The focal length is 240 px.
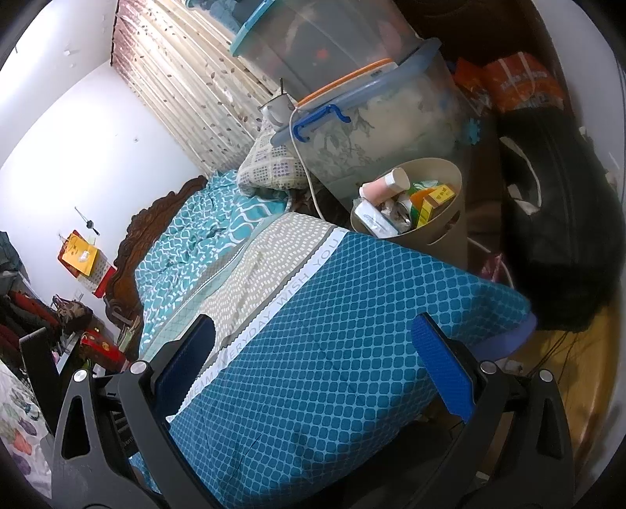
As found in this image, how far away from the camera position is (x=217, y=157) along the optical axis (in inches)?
80.79

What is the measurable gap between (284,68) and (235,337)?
617mm

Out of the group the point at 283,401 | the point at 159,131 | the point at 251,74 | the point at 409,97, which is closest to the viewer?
the point at 283,401

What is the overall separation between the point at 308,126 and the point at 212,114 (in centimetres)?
153.5

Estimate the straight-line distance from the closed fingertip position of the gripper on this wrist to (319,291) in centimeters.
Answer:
20.9

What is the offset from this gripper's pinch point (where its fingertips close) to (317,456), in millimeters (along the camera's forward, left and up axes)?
(37, -3, -153)

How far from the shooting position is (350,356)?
231 mm

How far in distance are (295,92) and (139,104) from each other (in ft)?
8.459

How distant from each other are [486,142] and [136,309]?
2.785 m

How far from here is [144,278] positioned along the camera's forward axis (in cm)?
175.7

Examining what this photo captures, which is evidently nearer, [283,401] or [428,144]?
[283,401]

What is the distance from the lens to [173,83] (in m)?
1.406

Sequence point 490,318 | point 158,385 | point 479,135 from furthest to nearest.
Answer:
point 479,135
point 490,318
point 158,385

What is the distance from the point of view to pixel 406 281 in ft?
0.817

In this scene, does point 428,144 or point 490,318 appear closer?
point 490,318

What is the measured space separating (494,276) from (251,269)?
51.7cm

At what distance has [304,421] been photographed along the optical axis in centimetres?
20.3

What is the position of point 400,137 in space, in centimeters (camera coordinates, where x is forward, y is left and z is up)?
(44.0, -17.9, 23.8)

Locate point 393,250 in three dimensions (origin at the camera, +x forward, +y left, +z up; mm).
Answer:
(289, -99, 3)

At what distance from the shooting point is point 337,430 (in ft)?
0.583

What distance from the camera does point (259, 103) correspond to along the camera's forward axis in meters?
1.298

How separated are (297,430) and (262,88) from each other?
5.072 ft

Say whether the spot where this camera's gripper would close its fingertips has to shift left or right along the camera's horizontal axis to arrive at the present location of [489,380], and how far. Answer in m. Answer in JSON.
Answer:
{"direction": "right", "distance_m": 0.058}

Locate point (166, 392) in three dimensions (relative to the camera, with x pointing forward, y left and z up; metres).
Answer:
(0.064, 0.052, -0.050)

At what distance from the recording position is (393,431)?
19.1cm

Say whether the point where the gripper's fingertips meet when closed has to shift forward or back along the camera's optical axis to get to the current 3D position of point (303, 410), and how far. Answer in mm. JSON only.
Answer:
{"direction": "forward", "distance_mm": 86}

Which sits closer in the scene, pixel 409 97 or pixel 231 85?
pixel 409 97
